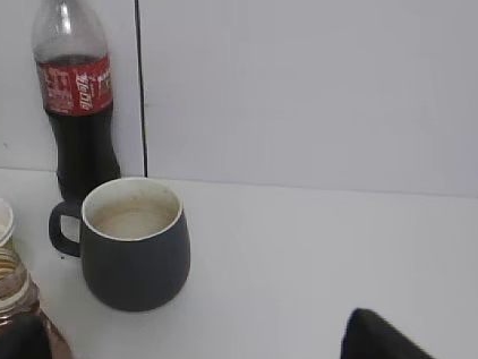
- What is the depth value of the cup at (133, 247)? Tell me briefly.
- About 39.8 centimeters from the camera.
- How wide is the cup at (133, 247) from the gripper's point of view? Tell me briefly.
- Approximately 8.9 centimeters.
